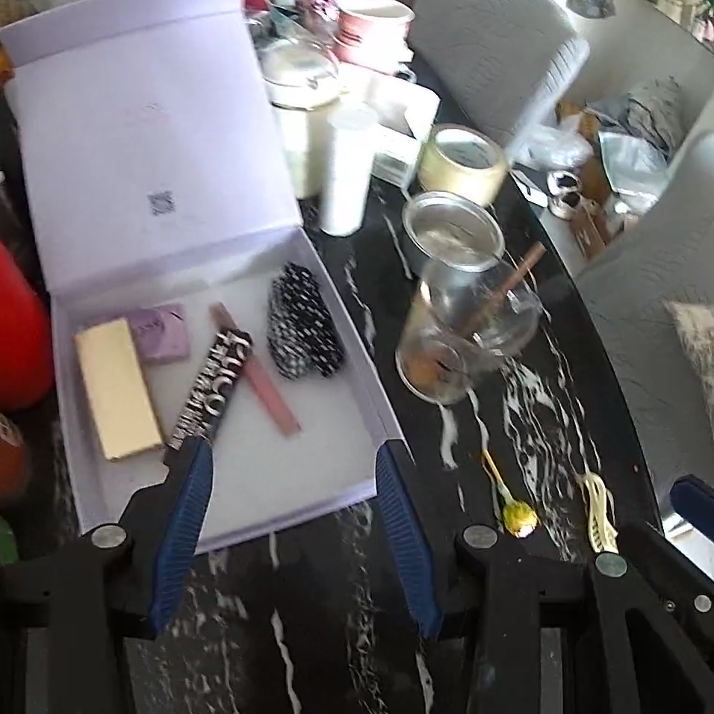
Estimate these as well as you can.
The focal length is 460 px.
<question>Cropping away the upper part of the picture bit by bit, which of the yellow pin or the black dotted clip is the last to remain?
(1) the black dotted clip (2) the yellow pin</question>
<answer>2</answer>
<question>If the black dotted clip slid into the gold bar, which way would the gold bar get knocked from the camera's view, left or right?
(1) left (2) right</question>
<answer>1</answer>
<question>With y measured upward from the image's bottom edge, which of the yellow pin or the black dotted clip comes first when sorting by y descending?
(1) the yellow pin (2) the black dotted clip</question>
<answer>2</answer>
